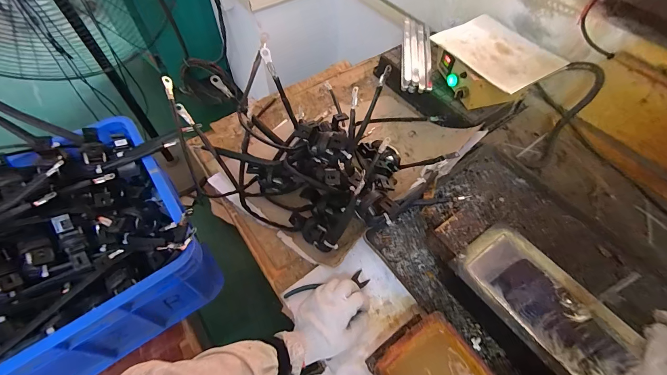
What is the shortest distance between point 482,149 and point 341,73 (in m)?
0.46

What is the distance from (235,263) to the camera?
4.525 feet

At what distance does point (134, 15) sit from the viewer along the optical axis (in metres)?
1.14

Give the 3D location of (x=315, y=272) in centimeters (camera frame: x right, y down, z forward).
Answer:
(-3.3, 15.8, 58.9)

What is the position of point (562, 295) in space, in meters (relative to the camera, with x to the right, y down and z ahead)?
(0.352, 0.167, 0.486)

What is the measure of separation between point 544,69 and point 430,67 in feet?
0.87

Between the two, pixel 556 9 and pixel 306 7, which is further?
pixel 306 7

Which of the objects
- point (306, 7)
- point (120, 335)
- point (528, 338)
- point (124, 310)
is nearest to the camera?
point (528, 338)

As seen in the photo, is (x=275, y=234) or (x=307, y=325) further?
(x=275, y=234)

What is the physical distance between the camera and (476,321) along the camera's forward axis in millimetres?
543

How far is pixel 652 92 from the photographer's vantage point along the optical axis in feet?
2.15

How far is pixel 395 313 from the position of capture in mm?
549

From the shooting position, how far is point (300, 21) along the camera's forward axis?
1474mm

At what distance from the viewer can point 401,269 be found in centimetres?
58.7

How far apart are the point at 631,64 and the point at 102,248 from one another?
1121 mm

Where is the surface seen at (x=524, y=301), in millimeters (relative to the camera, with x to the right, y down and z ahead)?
(294, 176, 486)

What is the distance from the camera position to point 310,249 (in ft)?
2.09

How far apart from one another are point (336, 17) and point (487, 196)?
1.11 metres

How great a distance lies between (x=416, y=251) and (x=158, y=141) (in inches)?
22.45

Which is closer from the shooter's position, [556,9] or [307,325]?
[307,325]

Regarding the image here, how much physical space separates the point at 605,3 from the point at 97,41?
1.54m

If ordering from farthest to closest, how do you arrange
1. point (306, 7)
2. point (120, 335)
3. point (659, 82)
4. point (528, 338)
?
point (306, 7) → point (659, 82) → point (120, 335) → point (528, 338)

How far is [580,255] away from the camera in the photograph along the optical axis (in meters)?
0.61
